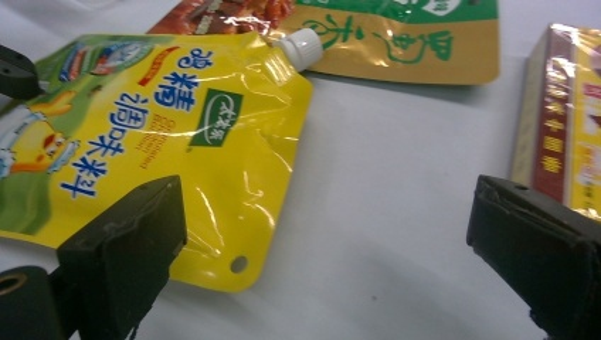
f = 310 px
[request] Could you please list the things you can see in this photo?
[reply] There are a yellow pouch with a white cap, a green and gold packet, a reddish-brown packet, a yellow and dark red box, and black gripper fingers on a white surface.
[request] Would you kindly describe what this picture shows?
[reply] The picture shows a black gripper's fingers over a white surface holding several colourful printed packages, some with Chinese writing.
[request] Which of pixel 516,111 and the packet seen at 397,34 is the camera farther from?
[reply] the packet seen at 397,34
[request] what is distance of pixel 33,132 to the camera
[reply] 15.5 cm
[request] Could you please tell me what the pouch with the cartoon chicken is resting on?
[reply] On a white surface.
